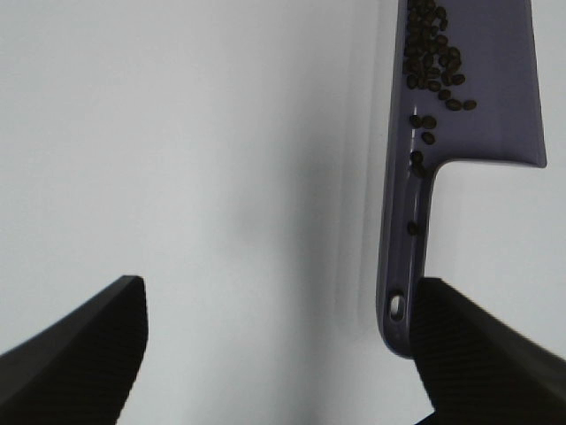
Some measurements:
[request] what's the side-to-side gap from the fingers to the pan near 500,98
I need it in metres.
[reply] 0.167m right
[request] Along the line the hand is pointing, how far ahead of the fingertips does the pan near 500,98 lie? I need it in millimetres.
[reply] 229mm
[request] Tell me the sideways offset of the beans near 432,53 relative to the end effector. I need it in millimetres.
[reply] 116mm right
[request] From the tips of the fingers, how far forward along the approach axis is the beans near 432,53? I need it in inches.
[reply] 9.4in
